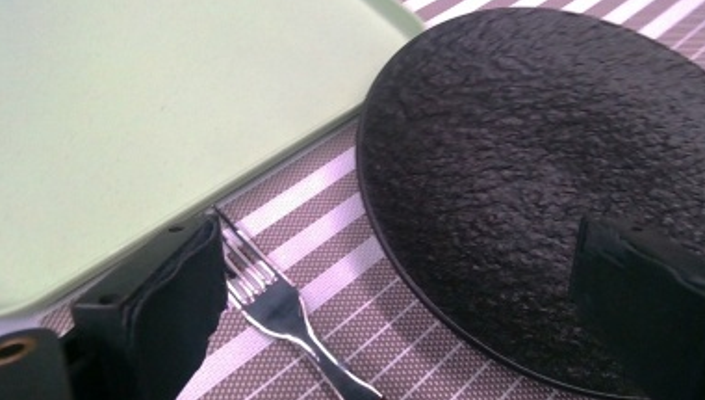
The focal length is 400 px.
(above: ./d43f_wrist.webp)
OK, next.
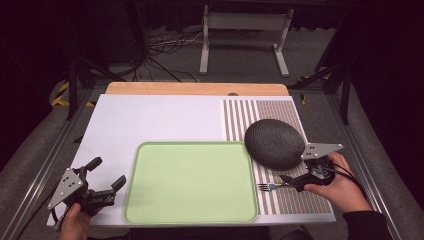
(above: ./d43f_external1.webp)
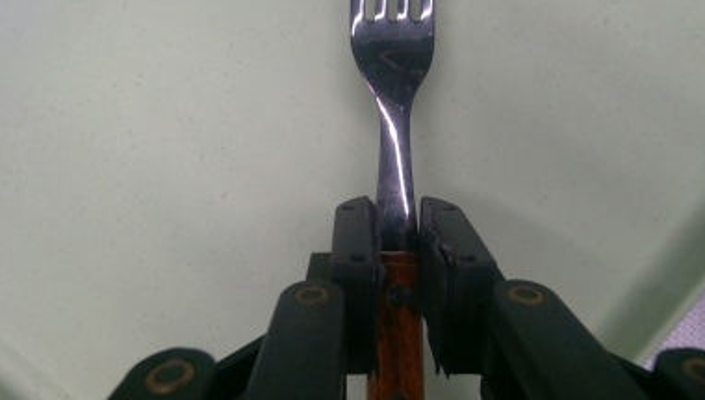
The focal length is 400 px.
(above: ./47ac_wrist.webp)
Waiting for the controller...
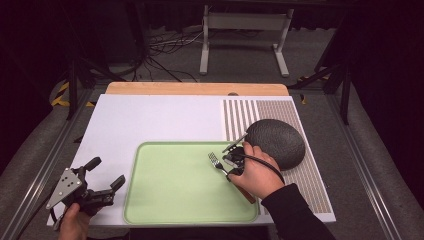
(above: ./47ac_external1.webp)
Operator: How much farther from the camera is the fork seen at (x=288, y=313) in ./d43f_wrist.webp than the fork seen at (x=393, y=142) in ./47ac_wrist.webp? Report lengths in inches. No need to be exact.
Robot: 3in
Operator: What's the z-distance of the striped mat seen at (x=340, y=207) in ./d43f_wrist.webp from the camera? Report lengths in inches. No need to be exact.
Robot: approximately 8in
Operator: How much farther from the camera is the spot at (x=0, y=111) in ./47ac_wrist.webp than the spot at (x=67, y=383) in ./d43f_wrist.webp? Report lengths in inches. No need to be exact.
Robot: 4in
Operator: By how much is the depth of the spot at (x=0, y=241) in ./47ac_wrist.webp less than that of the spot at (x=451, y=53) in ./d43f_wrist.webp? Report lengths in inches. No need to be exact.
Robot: 3in
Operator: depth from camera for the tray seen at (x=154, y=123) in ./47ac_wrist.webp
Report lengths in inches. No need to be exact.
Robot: approximately 5in
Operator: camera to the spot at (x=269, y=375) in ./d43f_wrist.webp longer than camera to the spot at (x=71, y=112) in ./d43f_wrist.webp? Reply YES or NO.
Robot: NO
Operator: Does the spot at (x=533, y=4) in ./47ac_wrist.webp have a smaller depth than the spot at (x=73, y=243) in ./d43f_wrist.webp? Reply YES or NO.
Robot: YES
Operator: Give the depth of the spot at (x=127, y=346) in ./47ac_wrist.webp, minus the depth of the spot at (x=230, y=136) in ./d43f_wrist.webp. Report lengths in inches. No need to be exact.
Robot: -3in
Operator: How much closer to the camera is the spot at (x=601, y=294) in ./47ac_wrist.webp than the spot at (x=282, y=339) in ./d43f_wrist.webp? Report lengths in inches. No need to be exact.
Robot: 2in
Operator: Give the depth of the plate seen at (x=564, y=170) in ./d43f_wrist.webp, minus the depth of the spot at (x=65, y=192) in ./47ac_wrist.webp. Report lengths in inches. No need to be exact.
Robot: 2in
